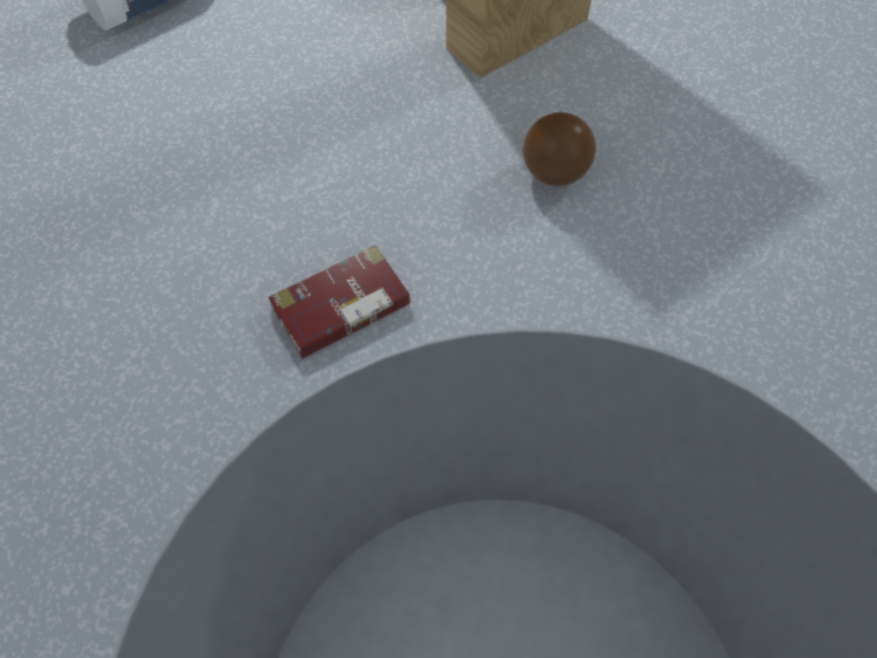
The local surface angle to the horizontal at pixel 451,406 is 88 degrees.
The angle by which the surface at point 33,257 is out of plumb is 90 degrees.
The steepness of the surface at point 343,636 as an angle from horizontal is 0 degrees.
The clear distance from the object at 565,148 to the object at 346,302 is 10.3 centimetres.
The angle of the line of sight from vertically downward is 30 degrees.
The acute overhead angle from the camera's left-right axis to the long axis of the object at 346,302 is 31 degrees.
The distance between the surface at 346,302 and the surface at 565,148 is 15.1 centimetres.
